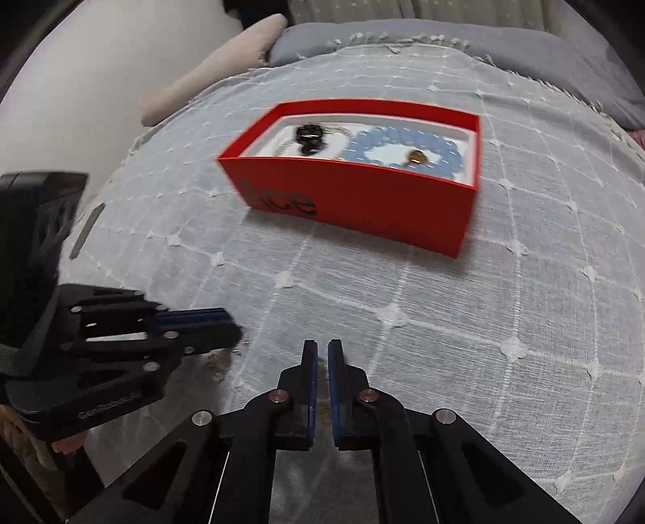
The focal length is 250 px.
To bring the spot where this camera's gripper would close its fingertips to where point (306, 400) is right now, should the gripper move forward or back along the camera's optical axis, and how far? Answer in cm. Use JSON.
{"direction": "back", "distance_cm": 5.1}

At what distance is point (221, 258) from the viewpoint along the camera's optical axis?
19.0 cm

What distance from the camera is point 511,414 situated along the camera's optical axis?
87 millimetres

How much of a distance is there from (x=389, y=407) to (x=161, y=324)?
0.415ft

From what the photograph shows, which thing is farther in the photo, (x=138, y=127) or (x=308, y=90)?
(x=138, y=127)

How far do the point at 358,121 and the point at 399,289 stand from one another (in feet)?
0.451

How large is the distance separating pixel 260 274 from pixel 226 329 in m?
0.048

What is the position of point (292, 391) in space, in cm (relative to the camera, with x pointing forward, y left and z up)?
(8.4, 1.1, -3.9)

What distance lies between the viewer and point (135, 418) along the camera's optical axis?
0.139 metres

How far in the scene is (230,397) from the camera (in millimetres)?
133

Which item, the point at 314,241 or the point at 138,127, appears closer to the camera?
the point at 314,241

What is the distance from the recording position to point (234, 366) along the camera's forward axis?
14.2cm

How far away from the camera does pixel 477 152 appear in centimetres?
11.2

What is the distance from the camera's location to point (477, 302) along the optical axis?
0.399ft

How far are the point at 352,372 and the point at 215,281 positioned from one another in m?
0.132

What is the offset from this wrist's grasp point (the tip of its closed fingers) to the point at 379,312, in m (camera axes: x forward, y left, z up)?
(0.007, -0.030, 0.020)

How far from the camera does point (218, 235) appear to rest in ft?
0.673

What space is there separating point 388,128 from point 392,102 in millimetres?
25

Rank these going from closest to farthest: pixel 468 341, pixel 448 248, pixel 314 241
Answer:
pixel 468 341, pixel 448 248, pixel 314 241

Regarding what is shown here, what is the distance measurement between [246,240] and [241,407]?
12.6 cm

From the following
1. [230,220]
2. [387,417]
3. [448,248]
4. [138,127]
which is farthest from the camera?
[138,127]

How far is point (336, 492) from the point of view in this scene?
3.68 inches

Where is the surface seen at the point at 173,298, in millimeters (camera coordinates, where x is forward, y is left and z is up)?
(185, 128, -12)

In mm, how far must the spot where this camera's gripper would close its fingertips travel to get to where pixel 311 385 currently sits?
44

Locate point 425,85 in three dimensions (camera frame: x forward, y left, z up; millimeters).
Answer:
(269, -157, 306)

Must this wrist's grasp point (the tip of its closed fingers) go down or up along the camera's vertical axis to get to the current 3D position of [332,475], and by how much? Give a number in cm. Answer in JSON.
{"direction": "down", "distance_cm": 6.1}

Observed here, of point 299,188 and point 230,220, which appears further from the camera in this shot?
point 230,220
